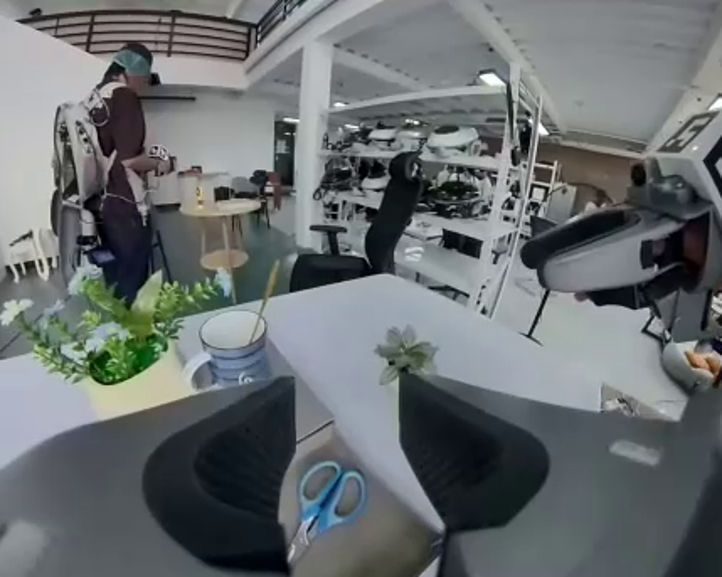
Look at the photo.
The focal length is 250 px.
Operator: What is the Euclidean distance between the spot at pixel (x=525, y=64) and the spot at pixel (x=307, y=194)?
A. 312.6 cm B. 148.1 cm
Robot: A
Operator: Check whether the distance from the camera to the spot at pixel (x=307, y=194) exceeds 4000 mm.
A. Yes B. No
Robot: B
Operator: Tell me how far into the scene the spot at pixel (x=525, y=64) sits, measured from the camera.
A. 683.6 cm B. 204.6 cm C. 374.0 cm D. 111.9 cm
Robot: B
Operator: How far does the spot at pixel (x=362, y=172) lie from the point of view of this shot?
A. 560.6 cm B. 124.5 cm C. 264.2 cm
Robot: C
